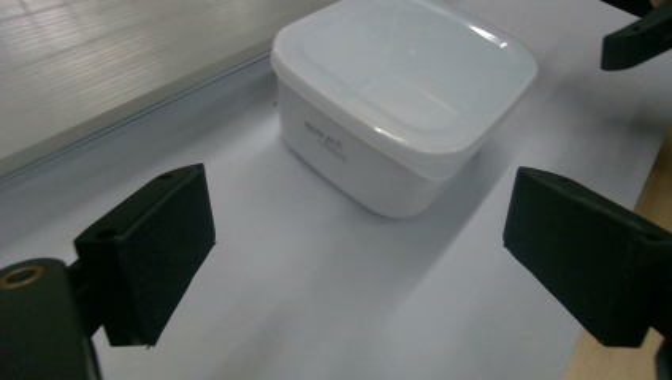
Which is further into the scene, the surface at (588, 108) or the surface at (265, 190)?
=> the surface at (588, 108)
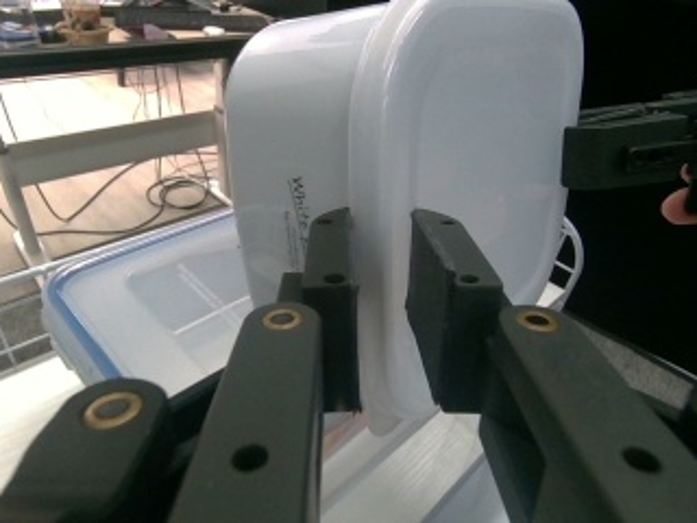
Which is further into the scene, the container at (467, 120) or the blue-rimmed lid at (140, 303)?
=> the blue-rimmed lid
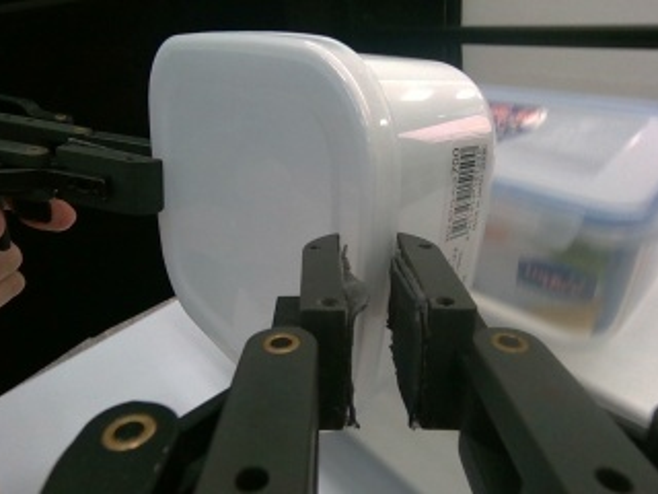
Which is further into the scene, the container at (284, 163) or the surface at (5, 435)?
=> the surface at (5, 435)
